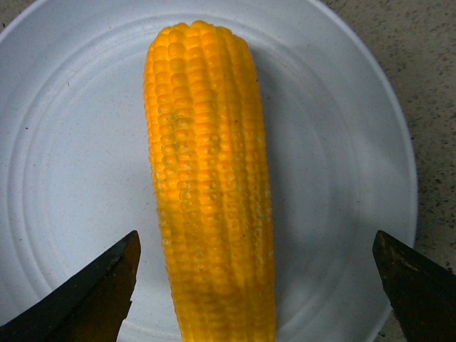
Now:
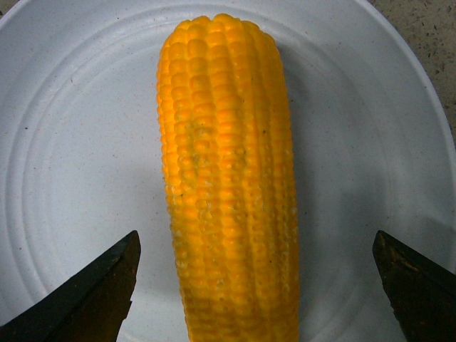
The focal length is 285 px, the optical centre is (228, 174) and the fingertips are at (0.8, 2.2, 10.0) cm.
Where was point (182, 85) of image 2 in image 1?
[163, 82]
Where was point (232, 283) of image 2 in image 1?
[210, 255]
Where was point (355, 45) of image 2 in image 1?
[322, 47]
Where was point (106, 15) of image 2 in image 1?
[99, 24]
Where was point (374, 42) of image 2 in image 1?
[337, 43]
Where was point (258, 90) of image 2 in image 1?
[230, 85]
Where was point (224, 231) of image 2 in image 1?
[202, 209]
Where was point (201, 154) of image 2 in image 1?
[181, 142]
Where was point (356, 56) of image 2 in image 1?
[323, 56]
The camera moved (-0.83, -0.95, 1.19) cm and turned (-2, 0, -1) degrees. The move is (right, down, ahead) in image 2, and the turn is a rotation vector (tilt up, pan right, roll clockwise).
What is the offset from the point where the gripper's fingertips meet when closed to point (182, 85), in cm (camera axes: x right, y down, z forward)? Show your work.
Match in image 1: (163, 82)
Lens distortion: small
With the camera's turn undone = (163, 82) rotated by (2, 0, 1) degrees = (164, 70)
Disparity in x = 164 - 182 = -18 px
Pixels from centre = 164 - 228 = -64 px
Depth = (focal length × move right - pixels from centre × move ahead) / disparity = (285 × (-0.83) - (-64) × 1.19) / (-18) = (-236.55 - (-76.16)) / (-18) = -160.39 / (-18) = 8.9 cm
Right of the camera = (x - centre x) × depth / focal length = (182 - 228) × 8.9 / 285 = -1.4 cm
Down from the camera = (y - centre y) × depth / focal length = (85 - 174) × 8.9 / 285 = -2.8 cm
Offset = (right, down, depth) - fingertips = (-1.4, -2.8, 8.9) - (0.8, 2.2, 10.0) = (-2.2, -5.0, -1.1) cm
Between the fingers? no
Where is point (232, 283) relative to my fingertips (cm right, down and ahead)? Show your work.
Match in image 1: (210, 255)
Lens distortion: small
With the camera's turn undone = (210, 255) rotated by (2, 0, 1) degrees = (209, 244)
Disparity in y = 244 - 283 = -39 px
Pixels from centre = 244 - 174 = 70 px
Depth = (focal length × move down - pixels from centre × move ahead) / disparity = (285 × (-0.95) - 70 × 1.19) / (-39) = (-270.75 - 83.3) / (-39) = -354.05 / (-39) = 9.1 cm
Right of the camera = (x - centre x) × depth / focal length = (232 - 228) × 9.1 / 285 = 0.1 cm
Down from the camera = (y - centre y) × depth / focal length = (283 - 174) × 9.1 / 285 = 3.5 cm
Offset = (right, down, depth) - fingertips = (0.1, 3.5, 9.1) - (0.8, 2.2, 10.0) = (-0.7, 1.3, -0.9) cm
Between the fingers? yes
